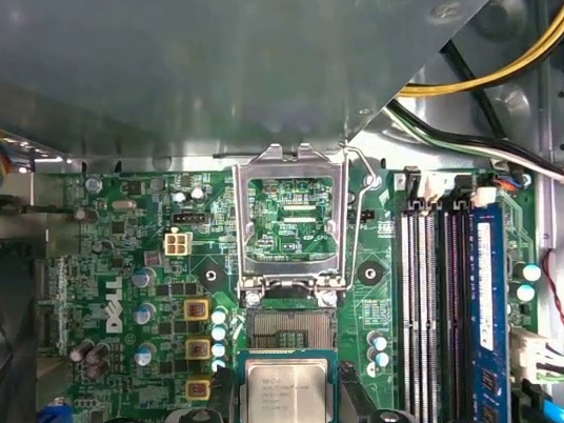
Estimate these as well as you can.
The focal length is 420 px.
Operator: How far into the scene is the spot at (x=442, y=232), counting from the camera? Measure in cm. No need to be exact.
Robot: 20cm
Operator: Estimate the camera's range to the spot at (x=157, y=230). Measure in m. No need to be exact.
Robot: 0.20m
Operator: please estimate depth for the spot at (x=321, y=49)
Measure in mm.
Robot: 87mm
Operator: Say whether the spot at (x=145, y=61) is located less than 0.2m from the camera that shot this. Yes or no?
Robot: yes
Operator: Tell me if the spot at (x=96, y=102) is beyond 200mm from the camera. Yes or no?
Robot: no
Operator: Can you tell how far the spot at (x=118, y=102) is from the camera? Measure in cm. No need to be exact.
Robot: 12cm
